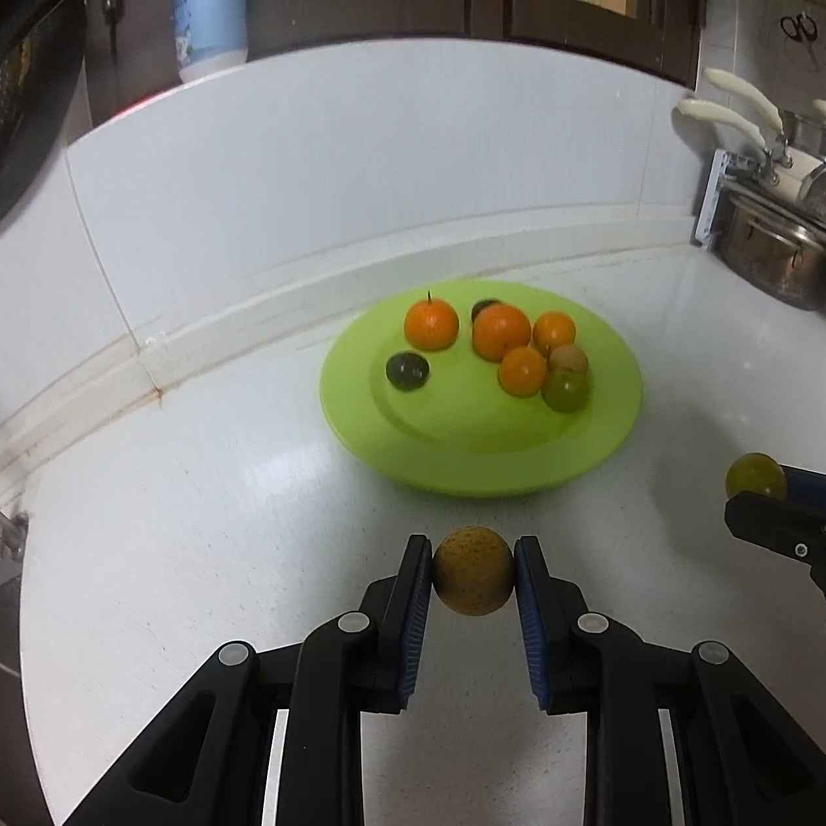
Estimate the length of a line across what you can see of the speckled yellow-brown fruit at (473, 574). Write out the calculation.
Actual size ≈ 2.7 cm
Endpoints: (473, 526), (473, 617)
Size in pixels = 617 - 526 = 91 px
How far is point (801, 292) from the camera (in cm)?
37.6
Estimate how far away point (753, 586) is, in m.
0.176
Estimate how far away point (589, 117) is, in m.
0.304
